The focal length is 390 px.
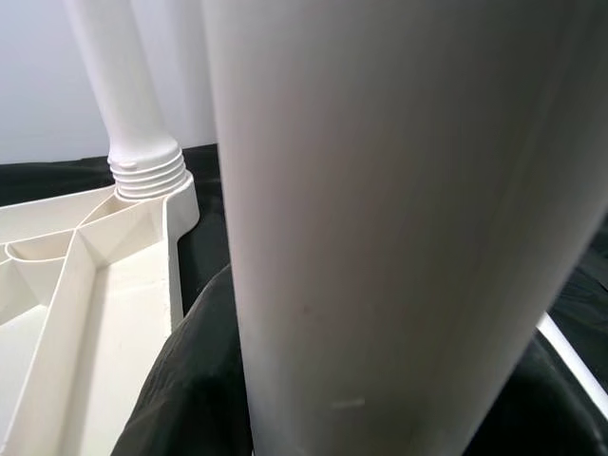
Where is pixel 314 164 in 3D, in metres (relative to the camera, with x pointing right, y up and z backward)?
(0.001, 0.007, -0.045)

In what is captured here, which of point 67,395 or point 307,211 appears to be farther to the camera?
point 67,395

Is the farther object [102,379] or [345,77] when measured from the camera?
[102,379]

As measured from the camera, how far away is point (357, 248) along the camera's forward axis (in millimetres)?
47

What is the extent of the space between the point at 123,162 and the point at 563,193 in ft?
1.170

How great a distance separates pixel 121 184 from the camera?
341 mm

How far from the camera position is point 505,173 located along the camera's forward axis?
4.2 cm

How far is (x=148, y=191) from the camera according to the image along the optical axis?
1.122 ft

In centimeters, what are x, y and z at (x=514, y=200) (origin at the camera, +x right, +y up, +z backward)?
(2.4, 0.3, -4.4)

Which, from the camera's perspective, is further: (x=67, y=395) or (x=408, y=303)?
(x=67, y=395)

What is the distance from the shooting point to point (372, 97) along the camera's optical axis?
40 mm

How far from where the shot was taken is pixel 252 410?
0.061 meters

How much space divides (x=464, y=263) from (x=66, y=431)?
0.233 meters

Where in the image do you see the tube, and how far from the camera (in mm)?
[381,218], 45 mm

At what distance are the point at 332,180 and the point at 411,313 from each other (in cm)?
2.1

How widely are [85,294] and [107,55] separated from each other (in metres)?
0.192

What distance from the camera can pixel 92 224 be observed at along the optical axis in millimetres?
306

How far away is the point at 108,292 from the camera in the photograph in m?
0.299
